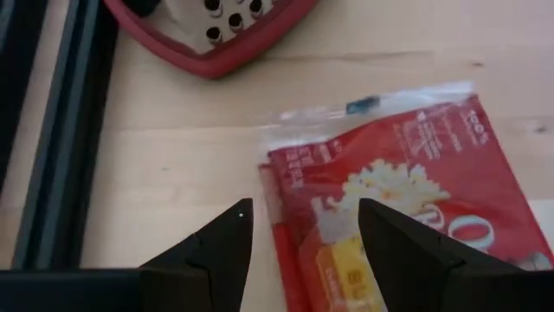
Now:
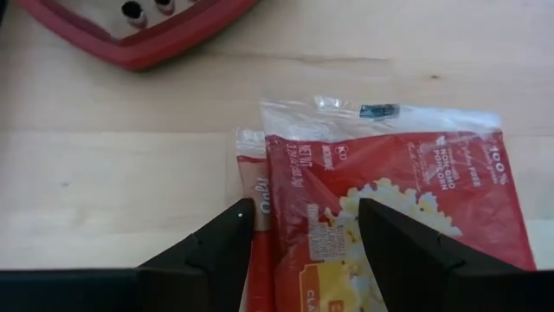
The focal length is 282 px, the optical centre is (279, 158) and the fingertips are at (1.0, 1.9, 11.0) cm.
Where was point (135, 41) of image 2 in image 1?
[212, 55]
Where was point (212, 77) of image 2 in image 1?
[272, 79]
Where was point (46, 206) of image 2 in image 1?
[153, 185]
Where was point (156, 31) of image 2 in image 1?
[228, 46]
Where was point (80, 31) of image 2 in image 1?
[172, 50]
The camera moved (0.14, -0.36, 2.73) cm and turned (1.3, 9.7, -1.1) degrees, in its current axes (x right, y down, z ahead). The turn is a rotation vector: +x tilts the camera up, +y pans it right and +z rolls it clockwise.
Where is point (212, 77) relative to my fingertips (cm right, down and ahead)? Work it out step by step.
In image 1: (272, 79)
Lens distortion: small
Corrected for the turn = (272, 79) rotated by (-1.3, -9.7, 1.1) degrees = (225, 84)
Parallax in x = 225 - 212 = 13 px
Pixels from centre = 225 - 279 = -54 px
Depth = (focal length × move right - pixels from centre × move ahead) / parallax = (282 × 0.14 - (-54) × 2.73) / 13 = (39.48 - (-147.42)) / 13 = 186.9 / 13 = 14.4 cm
Right of the camera = (x - centre x) × depth / focal length = (212 - 279) × 14.4 / 282 = -3.4 cm
Down from the camera = (y - centre y) × depth / focal length = (77 - 158) × 14.4 / 282 = -4.1 cm
Offset = (right, down, depth) - fingertips = (-3.4, -4.1, 14.4) - (1.0, 1.9, 11.0) = (-4.4, -6.0, 3.4) cm
Between the fingers? no
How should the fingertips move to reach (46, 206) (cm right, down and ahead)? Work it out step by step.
In image 1: (153, 185)
Lens distortion: small
Corrected for the turn = (153, 185) rotated by (-1.3, -9.7, 1.1) degrees = (89, 191)
Parallax in x = 89 - 46 = 43 px
Pixels from centre = 89 - 279 = -190 px
Depth = (focal length × move right - pixels from centre × move ahead) / parallax = (282 × 0.14 - (-190) × 2.73) / 43 = (39.48 - (-518.7)) / 43 = 558.18 / 43 = 13.0 cm
Right of the camera ≈ -10.9 cm
Down from the camera ≈ 2.3 cm
Offset = (right, down, depth) - fingertips = (-10.9, 2.3, 13.0) - (1.0, 1.9, 11.0) = (-11.9, 0.4, 2.0) cm
Between the fingers? no
